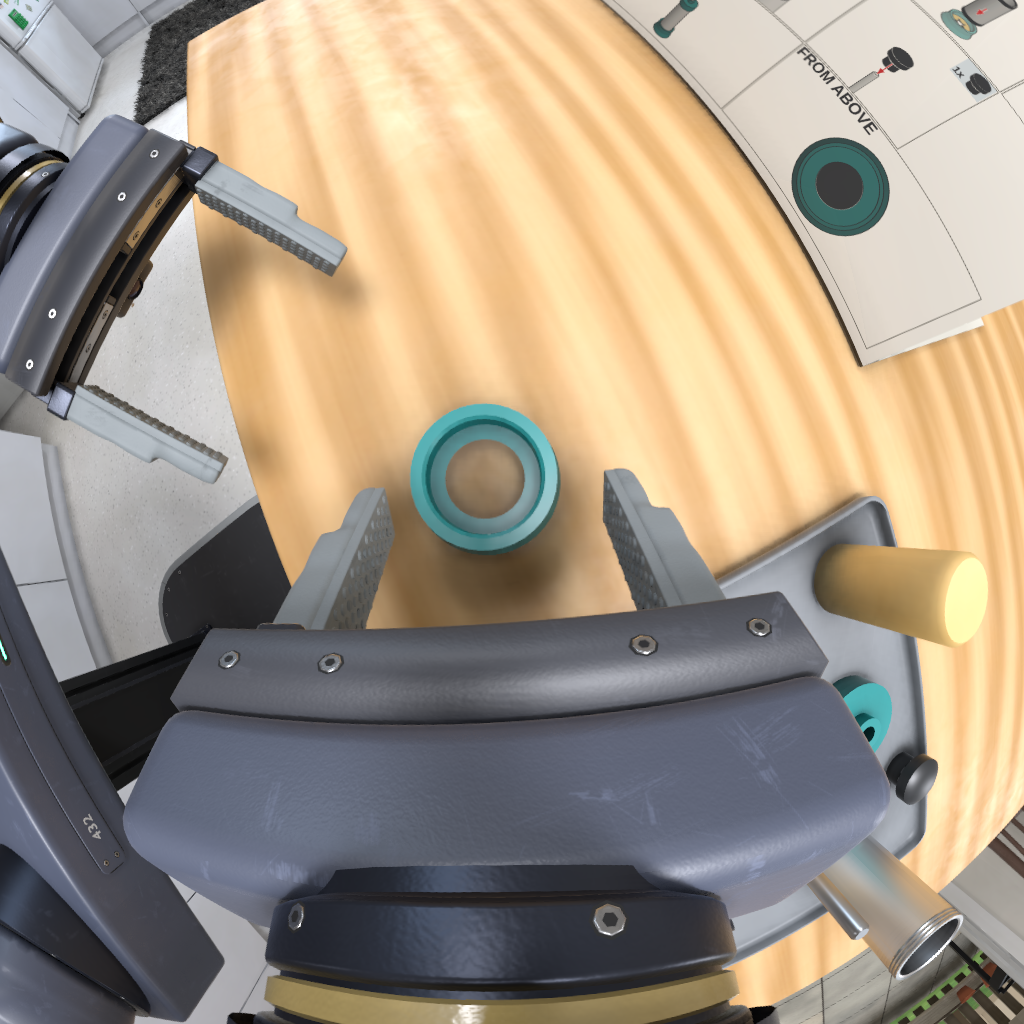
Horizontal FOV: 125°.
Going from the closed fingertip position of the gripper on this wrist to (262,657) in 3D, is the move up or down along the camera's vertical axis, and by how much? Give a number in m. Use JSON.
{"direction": "down", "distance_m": 0.028}

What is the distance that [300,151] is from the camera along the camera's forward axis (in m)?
0.239

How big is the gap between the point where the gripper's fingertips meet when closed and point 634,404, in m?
0.112

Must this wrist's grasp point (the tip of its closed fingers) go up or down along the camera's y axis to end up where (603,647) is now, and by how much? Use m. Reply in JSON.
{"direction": "down", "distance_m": 0.024}

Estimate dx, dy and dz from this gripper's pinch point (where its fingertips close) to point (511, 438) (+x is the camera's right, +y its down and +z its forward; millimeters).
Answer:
(5, -32, 58)

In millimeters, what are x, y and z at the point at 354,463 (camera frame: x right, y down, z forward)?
(-82, -25, 234)

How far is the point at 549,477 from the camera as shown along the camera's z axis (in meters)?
0.207

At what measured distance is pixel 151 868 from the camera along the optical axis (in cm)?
18.7

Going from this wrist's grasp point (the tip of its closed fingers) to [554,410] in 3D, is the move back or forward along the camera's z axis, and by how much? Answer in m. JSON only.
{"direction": "forward", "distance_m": 0.070}

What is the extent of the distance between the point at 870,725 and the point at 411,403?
31.8 centimetres

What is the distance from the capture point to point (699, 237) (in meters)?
0.236

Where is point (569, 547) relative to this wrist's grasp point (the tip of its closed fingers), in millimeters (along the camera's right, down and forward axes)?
(34, 21, 69)

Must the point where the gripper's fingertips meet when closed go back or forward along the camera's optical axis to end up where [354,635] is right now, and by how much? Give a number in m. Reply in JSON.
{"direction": "back", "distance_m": 0.088}

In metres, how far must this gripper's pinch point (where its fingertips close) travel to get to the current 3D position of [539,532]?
0.073

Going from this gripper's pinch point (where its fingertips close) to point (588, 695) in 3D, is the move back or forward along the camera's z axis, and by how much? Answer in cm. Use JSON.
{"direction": "back", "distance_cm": 10.1}

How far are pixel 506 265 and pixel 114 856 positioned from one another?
1.456 feet

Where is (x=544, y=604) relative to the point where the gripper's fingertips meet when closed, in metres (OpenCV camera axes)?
(0.022, 0.050, 0.068)

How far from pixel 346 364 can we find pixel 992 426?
0.477 metres

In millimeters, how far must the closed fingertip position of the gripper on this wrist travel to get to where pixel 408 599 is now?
96

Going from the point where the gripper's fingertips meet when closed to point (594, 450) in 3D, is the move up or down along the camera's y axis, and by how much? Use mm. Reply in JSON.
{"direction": "up", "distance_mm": 28}
